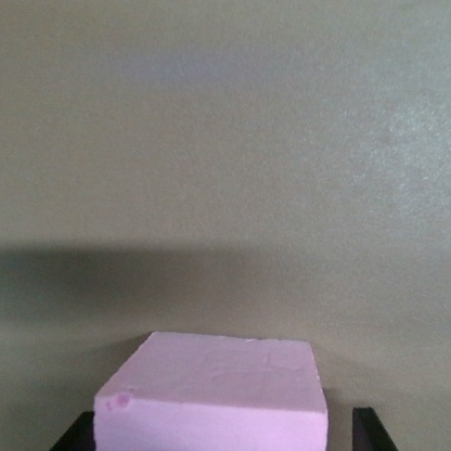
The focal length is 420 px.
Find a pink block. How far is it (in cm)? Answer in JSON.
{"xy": [210, 423], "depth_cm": 11.1}
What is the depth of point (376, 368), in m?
0.166
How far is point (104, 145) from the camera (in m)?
0.160
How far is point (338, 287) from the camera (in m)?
0.163
